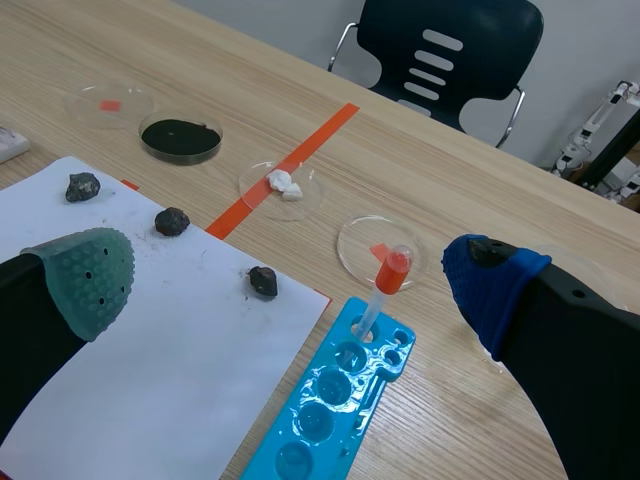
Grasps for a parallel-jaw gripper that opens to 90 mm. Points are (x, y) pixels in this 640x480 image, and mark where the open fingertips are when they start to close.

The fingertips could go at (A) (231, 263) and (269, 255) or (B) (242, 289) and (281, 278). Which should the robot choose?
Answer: B

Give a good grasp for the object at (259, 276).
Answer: [[241, 293], [284, 278]]

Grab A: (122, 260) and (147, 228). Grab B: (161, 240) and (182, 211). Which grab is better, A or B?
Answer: B

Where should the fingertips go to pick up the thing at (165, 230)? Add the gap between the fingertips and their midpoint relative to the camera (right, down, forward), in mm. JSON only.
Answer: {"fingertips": [[150, 209], [194, 242]], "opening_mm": 56, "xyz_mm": [-140, -11, 354]}

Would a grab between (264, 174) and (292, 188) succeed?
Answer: No

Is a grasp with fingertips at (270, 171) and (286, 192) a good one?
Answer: No

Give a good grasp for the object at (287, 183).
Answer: [[268, 196], [296, 180]]

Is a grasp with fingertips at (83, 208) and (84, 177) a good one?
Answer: Yes

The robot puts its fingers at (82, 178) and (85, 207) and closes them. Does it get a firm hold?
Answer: Yes

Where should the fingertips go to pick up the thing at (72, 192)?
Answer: [[39, 211], [120, 174]]

